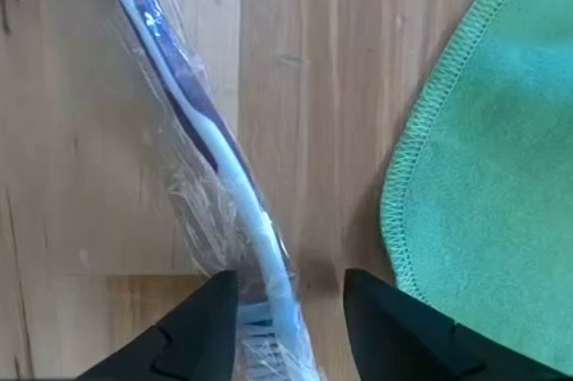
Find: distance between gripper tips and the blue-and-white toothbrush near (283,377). That's about 2.3 centimetres.
